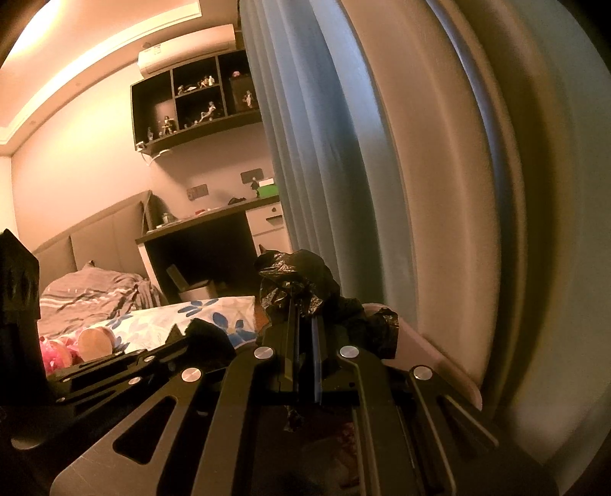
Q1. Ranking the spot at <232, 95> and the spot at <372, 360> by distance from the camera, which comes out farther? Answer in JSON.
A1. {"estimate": "spot at <232, 95>"}

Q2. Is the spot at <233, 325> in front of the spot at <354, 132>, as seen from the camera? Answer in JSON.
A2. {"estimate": true}

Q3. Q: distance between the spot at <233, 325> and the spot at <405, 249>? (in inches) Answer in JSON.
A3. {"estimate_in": 14.0}

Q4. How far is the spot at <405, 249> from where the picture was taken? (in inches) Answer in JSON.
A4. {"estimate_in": 16.8}

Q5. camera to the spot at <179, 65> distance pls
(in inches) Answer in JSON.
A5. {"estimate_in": 45.7}

